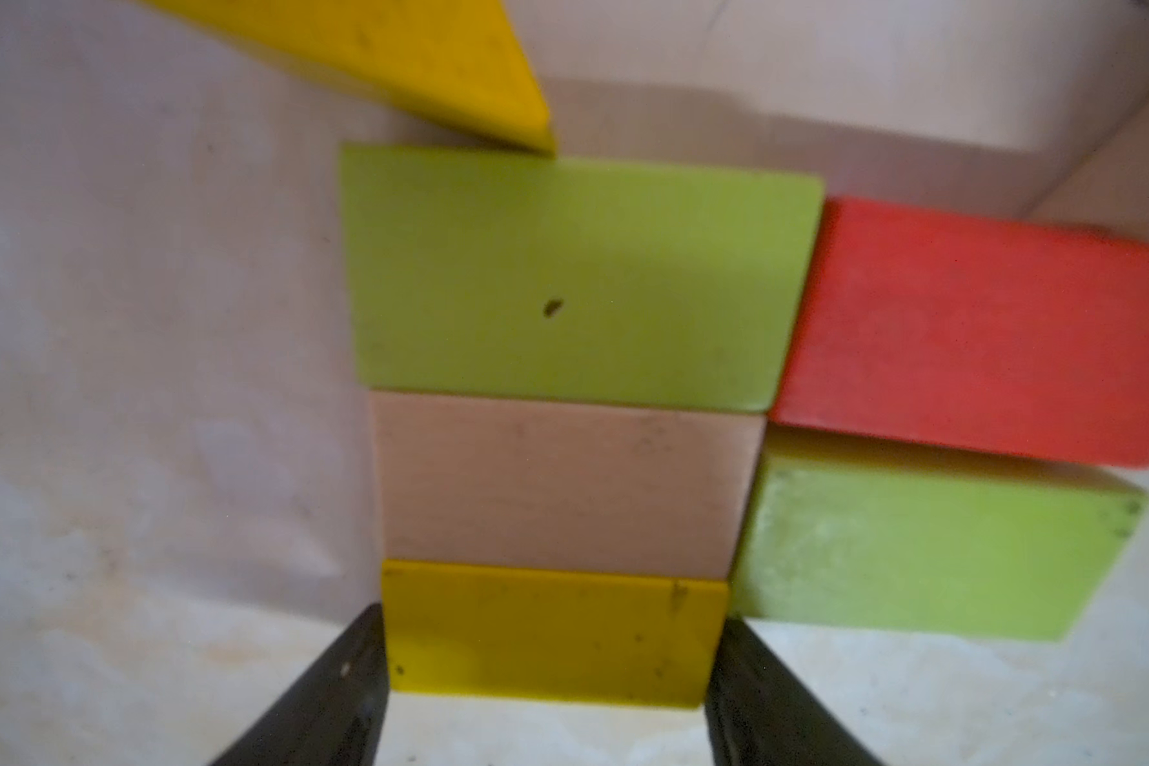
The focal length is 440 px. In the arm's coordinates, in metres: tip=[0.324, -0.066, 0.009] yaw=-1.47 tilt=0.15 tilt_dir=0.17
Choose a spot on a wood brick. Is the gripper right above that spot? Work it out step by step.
Wood brick: at (561, 482)
Spot straight below the gripper: (544, 629)
Gap right in the image ≈ 0.002 m
Gap up in the image ≈ 0.043 m
Image right, in the arm's axes = (cos(yaw), sin(yaw)) = (cos(-1.47), sin(-1.47)) = (0.101, -0.995)
Image up, in the arm's axes = (-sin(yaw), cos(yaw)) = (0.995, 0.101)
Move = gap right * image right + gap up * image up = 0.002 * (0.101, -0.995) + 0.043 * (0.995, 0.101) = (0.043, 0.002) m
Goal = tip + move = (0.324, -0.066) + (0.043, 0.002) = (0.367, -0.064) m
Distance to move = sqrt(0.043^2 + 0.002^2) = 0.043 m
Lined up (within 0.02 m)? 0.043 >= 0.02, so no
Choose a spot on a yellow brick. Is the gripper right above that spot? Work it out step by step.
Yellow brick: at (554, 643)
Spot straight below the gripper: (544, 629)
Gap right in the image ≈ 0.001 m
Gap up in the image ≈ 0.012 m, ignoring height (the point only appears below the landing spot because of the viewpoint)
Image right, in the arm's axes = (cos(yaw), sin(yaw)) = (cos(-1.47), sin(-1.47)) = (0.101, -0.995)
Image up, in the arm's axes = (-sin(yaw), cos(yaw)) = (0.995, 0.101)
Move = gap right * image right + gap up * image up = 0.001 * (0.101, -0.995) + 0.012 * (0.995, 0.101) = (0.012, 0.000) m
Goal = tip + move = (0.324, -0.066) + (0.012, 0.000) = (0.336, -0.066) m
Distance to move = sqrt(0.012^2 + 0.000^2) = 0.012 m
Lined up (within 0.02 m)? 0.012 < 0.02, so yes
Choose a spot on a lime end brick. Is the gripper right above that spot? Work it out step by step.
Lime end brick: at (574, 282)
Spot straight below the gripper: (544, 629)
Gap right in the image ≈ 0.004 m
Gap up in the image ≈ 0.072 m
Image right, in the arm's axes = (cos(yaw), sin(yaw)) = (cos(-1.47), sin(-1.47)) = (0.101, -0.995)
Image up, in the arm's axes = (-sin(yaw), cos(yaw)) = (0.995, 0.101)
Move = gap right * image right + gap up * image up = 0.004 * (0.101, -0.995) + 0.072 * (0.995, 0.101) = (0.072, 0.003) m
Goal = tip + move = (0.324, -0.066) + (0.072, 0.003) = (0.396, -0.063) m
Distance to move = sqrt(0.072^2 + 0.003^2) = 0.072 m
Lined up (within 0.02 m)? 0.072 >= 0.02, so no
